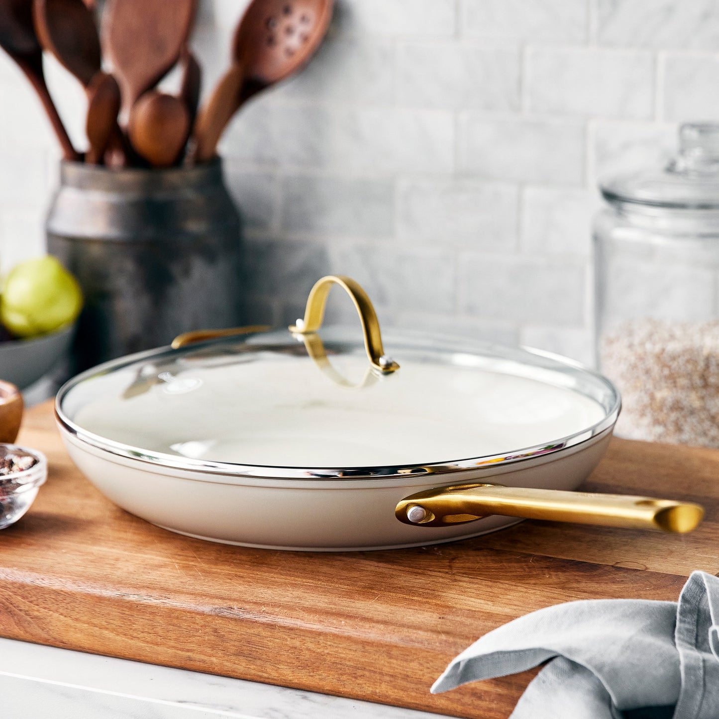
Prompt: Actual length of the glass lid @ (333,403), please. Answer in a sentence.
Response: I make the glass lid @ (333,403) about 0.305 m.

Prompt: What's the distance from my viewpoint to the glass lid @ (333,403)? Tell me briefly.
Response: Maybe 0.819 m.

